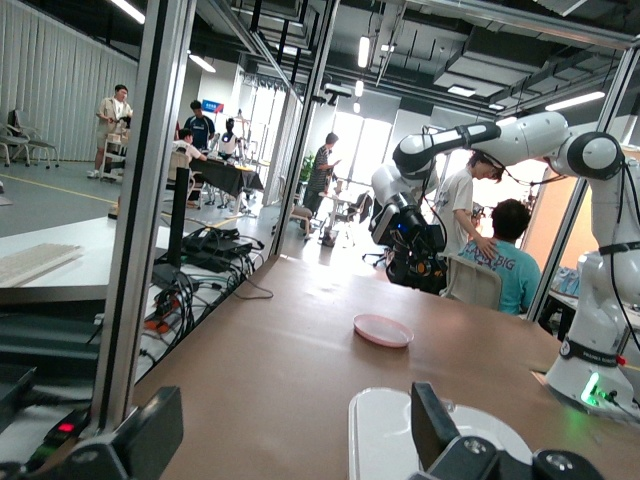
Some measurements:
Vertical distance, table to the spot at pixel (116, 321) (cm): 17.7
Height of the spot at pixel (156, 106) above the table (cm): 45.4
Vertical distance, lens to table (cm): 43.3
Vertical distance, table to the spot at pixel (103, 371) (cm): 10.4
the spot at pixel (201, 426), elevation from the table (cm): 0.0
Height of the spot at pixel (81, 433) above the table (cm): 1.9
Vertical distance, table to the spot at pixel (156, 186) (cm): 36.3
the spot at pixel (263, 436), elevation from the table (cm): 0.0
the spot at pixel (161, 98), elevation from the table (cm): 46.3
